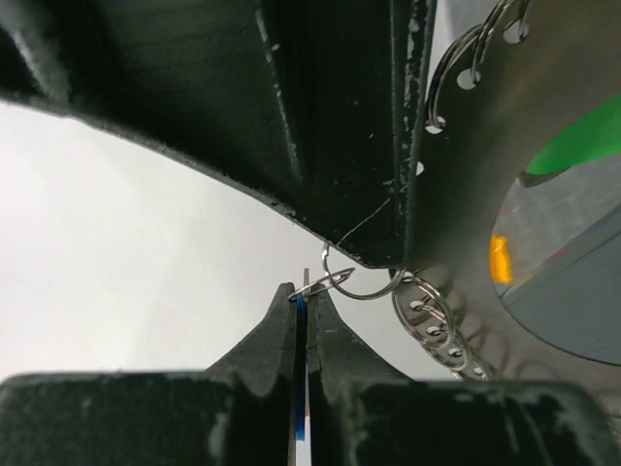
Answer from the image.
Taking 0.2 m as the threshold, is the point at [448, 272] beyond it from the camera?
no
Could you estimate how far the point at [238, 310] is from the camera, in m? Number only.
0.725
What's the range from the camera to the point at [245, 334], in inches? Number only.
28.5
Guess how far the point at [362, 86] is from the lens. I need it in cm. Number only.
7.6
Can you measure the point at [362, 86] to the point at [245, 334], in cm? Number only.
69.0
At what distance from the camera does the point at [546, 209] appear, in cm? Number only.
50.1
